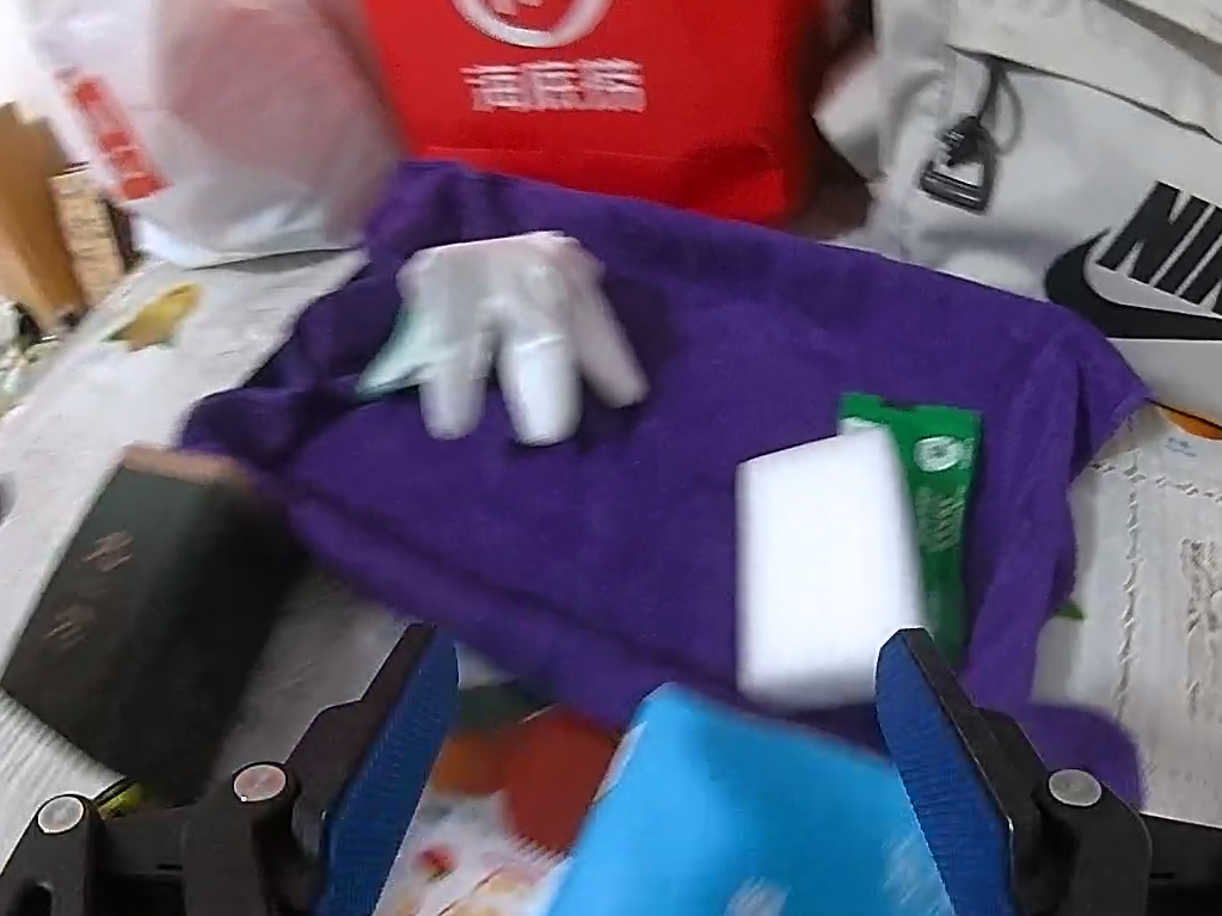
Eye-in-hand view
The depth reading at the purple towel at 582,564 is 10.1 inches.
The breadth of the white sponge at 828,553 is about 2.1 inches.
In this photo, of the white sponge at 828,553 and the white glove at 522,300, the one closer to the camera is the white sponge.
